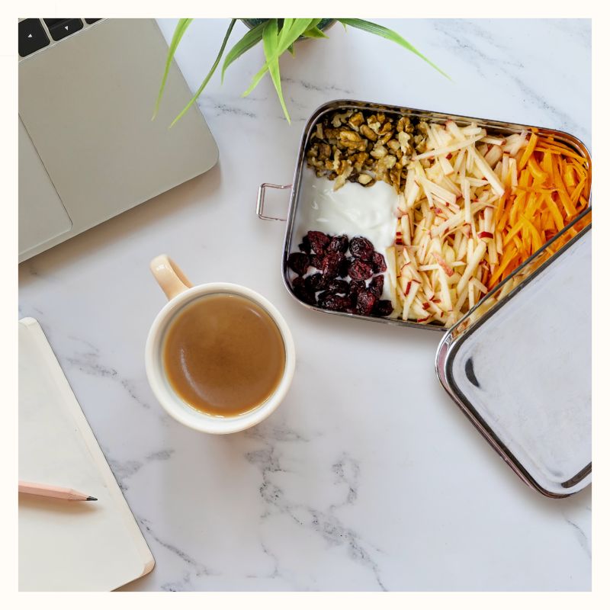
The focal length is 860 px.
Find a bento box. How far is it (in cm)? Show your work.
Location: (458, 261)
Opposite edges: (330, 103), (589, 481)
Apparent size = √((589 - 330)² + (481 - 103)²) = 458 px
Physical size ≈ 26.0 cm
Depth = focal length · physical size / apparent size = 860 · 26.0 / 458 = 48.8 cm
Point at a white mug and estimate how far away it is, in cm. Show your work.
Location: (155, 347)
Opposite edges: (158, 257), (244, 429)
Apparent size = √((244 - 158)² + (429 - 257)²) = 192 px
Physical size ≈ 9.9 cm
Depth = focal length · physical size / apparent size = 860 · 9.9 / 192 = 44.3 cm
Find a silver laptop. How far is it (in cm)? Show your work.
Location: (97, 126)
Opposite edges: (72, 235), (122, 20)
Apparent size = √((122 - 72)² + (235 - 20)²) = 221 px
Physical size ≈ 12.2 cm
Depth = focal length · physical size / apparent size = 860 · 12.2 / 221 = 47.5 cm
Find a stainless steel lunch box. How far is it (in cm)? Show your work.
Location: (506, 383)
Opposite edges: (369, 103), (589, 481)
Apparent size = √((589 - 369)² + (481 - 103)²) = 437 px
Physical size ≈ 24.9 cm
Depth = focal length · physical size / apparent size = 860 · 24.9 / 437 = 49.0 cm
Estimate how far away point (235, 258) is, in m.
0.500
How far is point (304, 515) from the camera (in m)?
0.498
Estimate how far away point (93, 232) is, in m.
0.498
